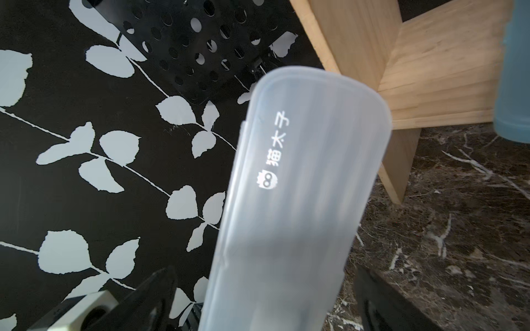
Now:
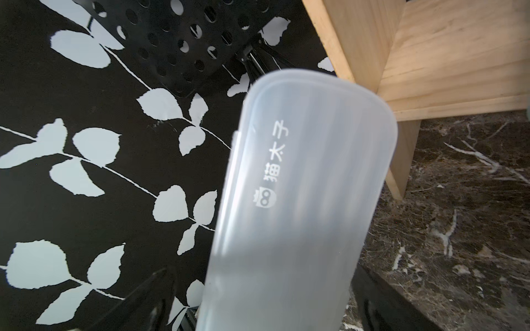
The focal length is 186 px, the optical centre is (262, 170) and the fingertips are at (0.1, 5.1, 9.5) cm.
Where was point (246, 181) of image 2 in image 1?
[251, 165]
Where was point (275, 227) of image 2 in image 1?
[276, 209]
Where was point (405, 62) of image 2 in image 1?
[398, 78]
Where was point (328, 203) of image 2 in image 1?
[326, 188]
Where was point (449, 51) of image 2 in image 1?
[435, 69]
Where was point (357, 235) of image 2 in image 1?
[351, 223]
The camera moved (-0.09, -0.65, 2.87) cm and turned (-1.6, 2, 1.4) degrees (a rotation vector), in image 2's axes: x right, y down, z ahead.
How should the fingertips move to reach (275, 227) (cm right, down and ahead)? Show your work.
In image 1: (276, 209)
Lens distortion: small
Corrected for the turn = (276, 209) rotated by (1.6, -2, -1.4) degrees = (270, 203)
Shift in y = 203 - 227 = -24 px
Pixels from centre = 203 - 170 = 33 px
Depth = (focal length * move down - pixels from centre * move ahead) / shift = (186 * (-0.65) - 33 * 2.87) / (-24) = (-120.9 - 94.71) / (-24) = -215.61 / (-24) = 9.0 cm
Right of the camera ≈ 0.6 cm
Down from the camera ≈ 2.6 cm
Offset = (right, down, depth) - fingertips = (0.6, 2.6, 9.0) - (0.1, 5.1, 9.5) = (0.5, -2.5, -0.5) cm
Between the fingers? no
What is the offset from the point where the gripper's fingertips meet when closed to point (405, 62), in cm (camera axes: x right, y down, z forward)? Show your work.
In image 1: (398, 78)
Lens distortion: small
Corrected for the turn = (398, 78) rotated by (1.6, -2, -1.4) degrees = (388, 71)
Shift in x = 388 - 405 = -17 px
Pixels from centre = 388 - 262 = 126 px
Depth = (focal length * move right - pixels from centre * move ahead) / shift = (186 * (-0.09) - 126 * 2.87) / (-17) = (-16.74 - 361.62) / (-17) = -378.36 / (-17) = 22.3 cm
Right of the camera ≈ 17.3 cm
Down from the camera ≈ -12.1 cm
Offset = (right, down, depth) - fingertips = (17.3, -12.1, 22.3) - (0.1, 5.1, 9.5) = (17.2, -17.2, 12.8) cm
Between the fingers? no
